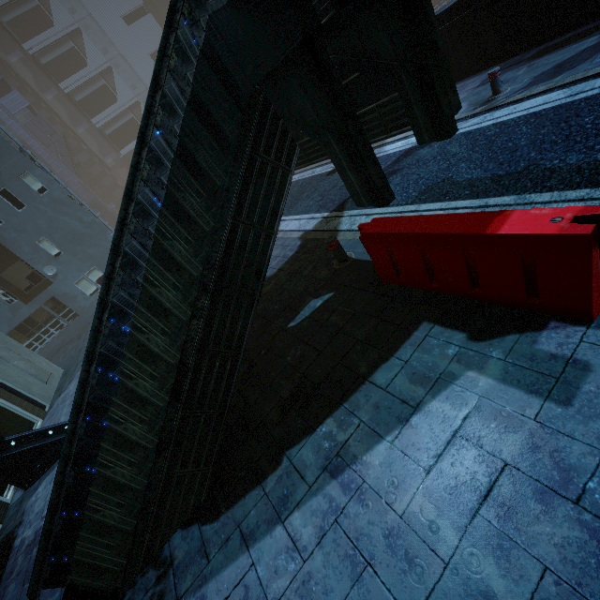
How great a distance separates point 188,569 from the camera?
315 cm

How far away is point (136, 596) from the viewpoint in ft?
10.8

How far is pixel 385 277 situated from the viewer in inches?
178

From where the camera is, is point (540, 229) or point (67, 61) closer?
point (540, 229)

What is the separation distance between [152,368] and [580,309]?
13.5 ft

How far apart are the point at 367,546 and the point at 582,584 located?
4.34ft

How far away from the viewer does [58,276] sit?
19125 millimetres

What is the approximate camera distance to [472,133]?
264 inches

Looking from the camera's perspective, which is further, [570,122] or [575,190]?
[570,122]

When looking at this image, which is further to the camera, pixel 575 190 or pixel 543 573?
pixel 575 190

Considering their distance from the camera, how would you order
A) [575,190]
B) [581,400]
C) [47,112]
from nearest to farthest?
[581,400], [575,190], [47,112]

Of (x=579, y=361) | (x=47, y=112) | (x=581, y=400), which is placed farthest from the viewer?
(x=47, y=112)

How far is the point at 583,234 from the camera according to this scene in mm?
2234

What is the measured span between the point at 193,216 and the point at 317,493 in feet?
10.00

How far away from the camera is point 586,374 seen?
2.38 m

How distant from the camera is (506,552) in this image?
77.1 inches

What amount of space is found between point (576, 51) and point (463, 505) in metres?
9.68

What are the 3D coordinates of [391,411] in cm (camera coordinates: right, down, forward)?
(95, 115, 311)

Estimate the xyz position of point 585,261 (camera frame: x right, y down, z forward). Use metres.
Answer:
(2.24, -0.31, 2.36)

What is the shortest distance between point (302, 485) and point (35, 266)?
22754mm

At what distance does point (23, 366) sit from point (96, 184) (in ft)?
235

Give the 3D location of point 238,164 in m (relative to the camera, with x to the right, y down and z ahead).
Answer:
(-0.65, -1.43, 3.18)

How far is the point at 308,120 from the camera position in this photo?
118 inches
